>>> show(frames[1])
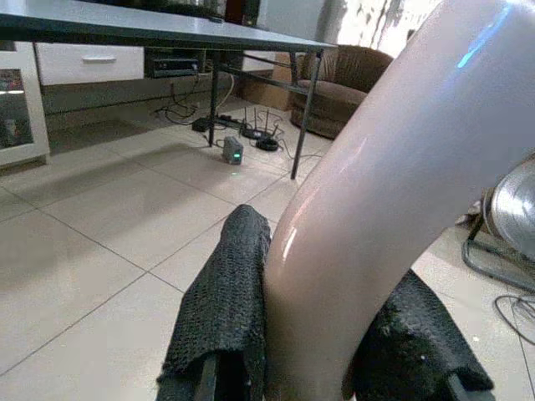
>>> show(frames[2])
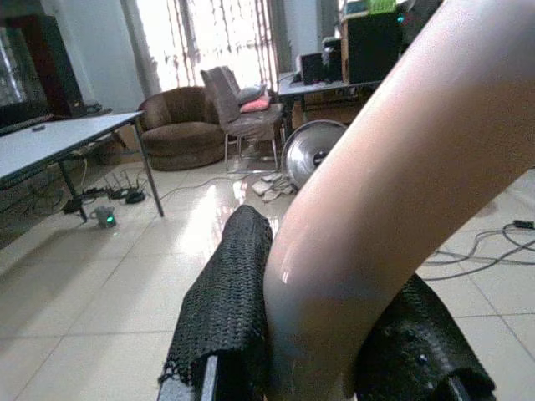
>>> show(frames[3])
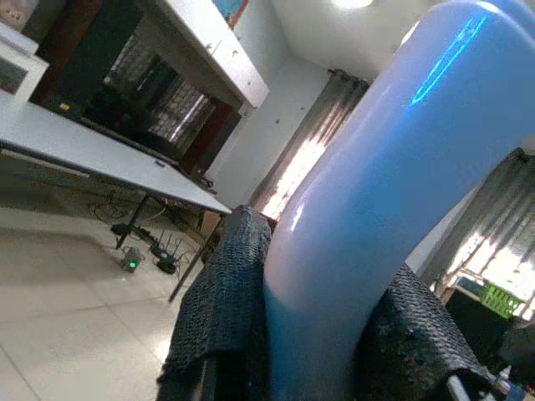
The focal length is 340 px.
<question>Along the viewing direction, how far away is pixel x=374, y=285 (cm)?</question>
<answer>About 6.0 cm.</answer>
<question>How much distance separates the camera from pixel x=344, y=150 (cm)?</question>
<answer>About 6.3 cm.</answer>
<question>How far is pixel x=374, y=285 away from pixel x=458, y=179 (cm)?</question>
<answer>About 2.4 cm.</answer>
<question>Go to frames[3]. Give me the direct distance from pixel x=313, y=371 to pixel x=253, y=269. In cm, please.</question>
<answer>About 2.2 cm.</answer>
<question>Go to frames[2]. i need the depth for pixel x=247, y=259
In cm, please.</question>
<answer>About 6.9 cm.</answer>
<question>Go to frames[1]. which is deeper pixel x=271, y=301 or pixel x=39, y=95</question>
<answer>Pixel x=39, y=95.</answer>
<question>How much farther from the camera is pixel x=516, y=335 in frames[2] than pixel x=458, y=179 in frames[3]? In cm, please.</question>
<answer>89.2 cm.</answer>
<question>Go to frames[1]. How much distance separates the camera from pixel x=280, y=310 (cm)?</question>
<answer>About 6.1 cm.</answer>
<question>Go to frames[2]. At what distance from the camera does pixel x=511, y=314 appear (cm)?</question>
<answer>About 101.1 cm.</answer>
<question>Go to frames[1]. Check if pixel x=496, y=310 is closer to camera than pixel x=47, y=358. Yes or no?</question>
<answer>No.</answer>
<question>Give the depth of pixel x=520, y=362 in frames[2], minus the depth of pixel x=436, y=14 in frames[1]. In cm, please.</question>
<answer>82.4 cm.</answer>
